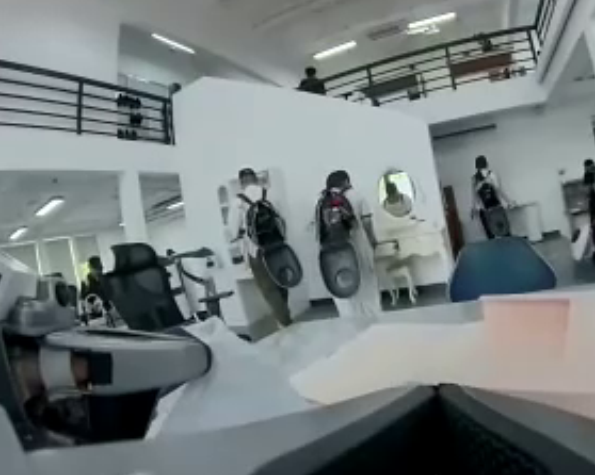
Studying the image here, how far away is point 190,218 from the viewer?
5.432 m

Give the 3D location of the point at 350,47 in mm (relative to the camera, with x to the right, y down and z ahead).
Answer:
(1065, -4966, 7830)

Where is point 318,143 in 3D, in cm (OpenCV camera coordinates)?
(22.7, -117.7, 409.7)

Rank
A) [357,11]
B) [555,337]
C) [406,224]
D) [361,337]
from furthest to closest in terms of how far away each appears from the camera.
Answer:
[357,11]
[406,224]
[361,337]
[555,337]

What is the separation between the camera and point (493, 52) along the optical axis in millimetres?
4152

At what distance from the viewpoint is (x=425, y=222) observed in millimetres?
3344

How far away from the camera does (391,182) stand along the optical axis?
3584 mm

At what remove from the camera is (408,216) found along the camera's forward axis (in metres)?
3.499

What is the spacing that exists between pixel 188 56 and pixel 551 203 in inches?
324.09

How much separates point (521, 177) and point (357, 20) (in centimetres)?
580.9

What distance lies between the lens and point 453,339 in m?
0.533

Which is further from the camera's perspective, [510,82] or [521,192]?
[521,192]

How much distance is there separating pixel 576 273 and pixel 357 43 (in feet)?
25.486

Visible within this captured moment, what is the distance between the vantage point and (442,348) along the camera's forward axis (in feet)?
1.681

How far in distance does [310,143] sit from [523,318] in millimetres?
3936

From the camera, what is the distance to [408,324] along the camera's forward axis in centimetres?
69.6

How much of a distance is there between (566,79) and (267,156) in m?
4.229

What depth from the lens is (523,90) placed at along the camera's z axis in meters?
3.710

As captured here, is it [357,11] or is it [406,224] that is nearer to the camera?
[406,224]

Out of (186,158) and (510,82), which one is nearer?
(510,82)

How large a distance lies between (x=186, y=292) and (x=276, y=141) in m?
2.387

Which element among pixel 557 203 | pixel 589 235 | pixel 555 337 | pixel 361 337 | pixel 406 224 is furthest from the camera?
pixel 557 203

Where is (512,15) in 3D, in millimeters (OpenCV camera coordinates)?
(4108, -4936, 4979)
